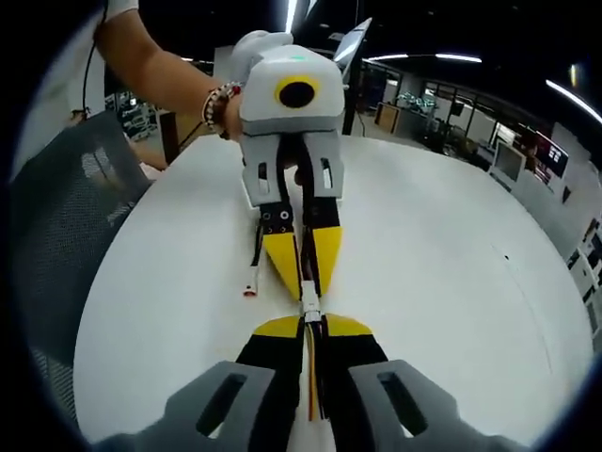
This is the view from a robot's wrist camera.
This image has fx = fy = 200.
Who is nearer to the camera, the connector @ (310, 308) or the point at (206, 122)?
I'd say the connector @ (310, 308).
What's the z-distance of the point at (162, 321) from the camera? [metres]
It's 0.12 metres away.
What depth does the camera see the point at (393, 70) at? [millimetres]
About 4046 millimetres.
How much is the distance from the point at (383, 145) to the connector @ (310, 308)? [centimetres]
Around 54 centimetres.
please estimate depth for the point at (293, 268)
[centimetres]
Looks like 13 centimetres.
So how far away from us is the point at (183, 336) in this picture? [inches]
Roughly 4 inches.
